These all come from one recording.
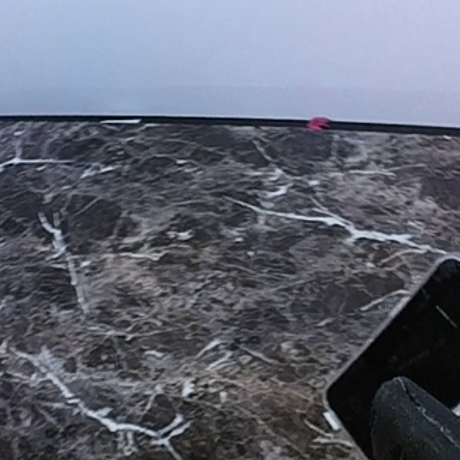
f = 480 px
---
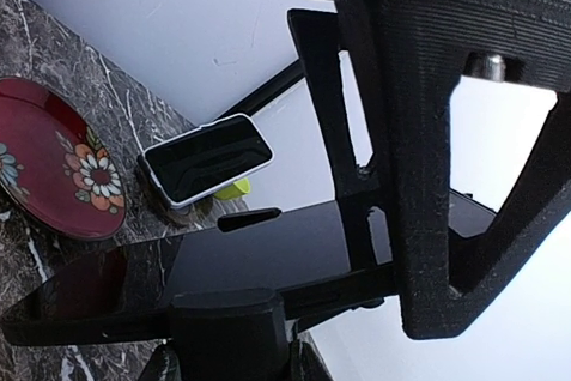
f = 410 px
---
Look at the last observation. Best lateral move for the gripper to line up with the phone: left.
